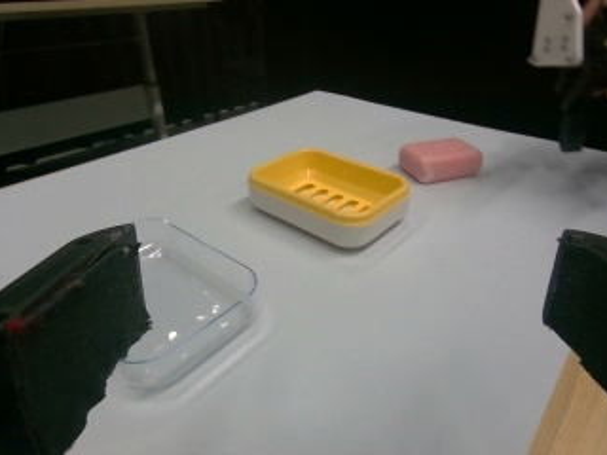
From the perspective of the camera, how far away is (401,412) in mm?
212

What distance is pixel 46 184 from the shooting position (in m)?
0.441

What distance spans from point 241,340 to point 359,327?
75 millimetres

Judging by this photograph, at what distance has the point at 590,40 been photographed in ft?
1.135

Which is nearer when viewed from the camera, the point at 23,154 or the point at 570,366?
the point at 570,366

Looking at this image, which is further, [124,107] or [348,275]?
[124,107]

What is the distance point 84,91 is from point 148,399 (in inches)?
78.87

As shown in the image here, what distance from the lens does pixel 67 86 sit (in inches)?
70.76

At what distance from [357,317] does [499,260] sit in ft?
0.442

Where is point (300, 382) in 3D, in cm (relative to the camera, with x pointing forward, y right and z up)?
(22.9, -0.2, -8.6)

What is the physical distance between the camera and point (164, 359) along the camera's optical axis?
219 millimetres

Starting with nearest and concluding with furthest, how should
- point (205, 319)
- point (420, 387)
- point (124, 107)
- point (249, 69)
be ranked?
point (420, 387)
point (205, 319)
point (124, 107)
point (249, 69)

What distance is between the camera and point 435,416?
0.210 m

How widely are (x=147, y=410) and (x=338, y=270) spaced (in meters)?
0.160

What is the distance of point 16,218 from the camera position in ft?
1.250

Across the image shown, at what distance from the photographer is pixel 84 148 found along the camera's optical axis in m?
2.094

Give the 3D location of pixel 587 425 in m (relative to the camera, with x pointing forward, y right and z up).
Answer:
(0.206, 0.144, -0.101)

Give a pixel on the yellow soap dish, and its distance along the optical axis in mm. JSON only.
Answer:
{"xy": [331, 194], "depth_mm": 393}
